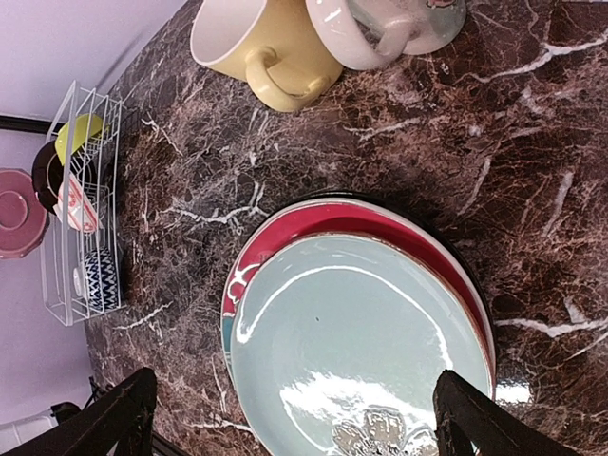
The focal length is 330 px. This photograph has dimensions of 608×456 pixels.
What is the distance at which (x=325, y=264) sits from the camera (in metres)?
0.202

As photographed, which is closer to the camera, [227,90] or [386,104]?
[386,104]

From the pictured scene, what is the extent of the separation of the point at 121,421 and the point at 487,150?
8.70 inches

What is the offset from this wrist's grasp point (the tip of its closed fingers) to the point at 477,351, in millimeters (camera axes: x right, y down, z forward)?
(88, 7, 39)

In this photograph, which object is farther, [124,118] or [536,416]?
[124,118]

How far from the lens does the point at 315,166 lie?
0.257 m

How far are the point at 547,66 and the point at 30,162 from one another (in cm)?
106.5

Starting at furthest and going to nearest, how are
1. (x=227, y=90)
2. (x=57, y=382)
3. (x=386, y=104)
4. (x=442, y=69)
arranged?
(x=57, y=382), (x=227, y=90), (x=386, y=104), (x=442, y=69)

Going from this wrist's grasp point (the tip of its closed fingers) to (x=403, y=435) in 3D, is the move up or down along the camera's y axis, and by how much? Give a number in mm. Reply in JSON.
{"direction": "down", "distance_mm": 76}

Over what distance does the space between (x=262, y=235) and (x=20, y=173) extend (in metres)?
0.608

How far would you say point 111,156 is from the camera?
0.562 metres

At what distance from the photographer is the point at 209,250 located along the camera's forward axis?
0.344m

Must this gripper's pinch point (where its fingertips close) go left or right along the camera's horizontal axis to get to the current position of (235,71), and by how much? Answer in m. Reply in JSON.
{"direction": "left", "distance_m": 0.038}

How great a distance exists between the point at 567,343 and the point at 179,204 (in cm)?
40.5

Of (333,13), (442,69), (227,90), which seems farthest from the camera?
(227,90)

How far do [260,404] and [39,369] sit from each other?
793 millimetres

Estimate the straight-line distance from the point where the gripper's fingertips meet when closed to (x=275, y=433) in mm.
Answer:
173

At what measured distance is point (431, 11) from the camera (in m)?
0.149

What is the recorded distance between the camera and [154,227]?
42.9 centimetres

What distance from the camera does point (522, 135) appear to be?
0.522ft

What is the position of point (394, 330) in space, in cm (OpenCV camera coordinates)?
(5.7, 5.8, 17.6)

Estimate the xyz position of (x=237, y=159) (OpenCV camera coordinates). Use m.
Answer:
(-0.058, -0.070, 0.318)

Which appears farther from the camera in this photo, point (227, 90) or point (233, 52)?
point (227, 90)

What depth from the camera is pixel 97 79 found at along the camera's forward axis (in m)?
0.608

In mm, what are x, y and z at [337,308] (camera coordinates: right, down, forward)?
(27, 51, 203)

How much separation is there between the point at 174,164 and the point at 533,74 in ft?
1.289

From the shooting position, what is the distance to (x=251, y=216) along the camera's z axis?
0.302m
